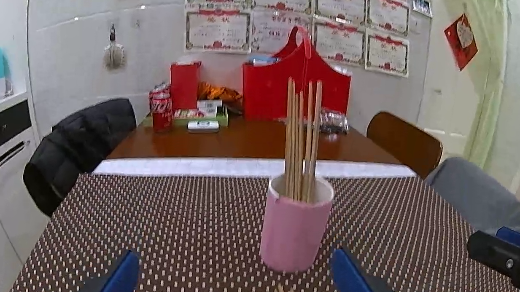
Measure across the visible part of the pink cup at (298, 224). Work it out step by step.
Actual size ≈ 7.5 cm
Endpoints: (264, 219), (325, 228)
Size in the image = √((325 - 264)² + (228 - 219)²) = 62 px
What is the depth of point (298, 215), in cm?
27.6
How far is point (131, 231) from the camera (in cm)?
37.6
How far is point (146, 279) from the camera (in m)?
0.298
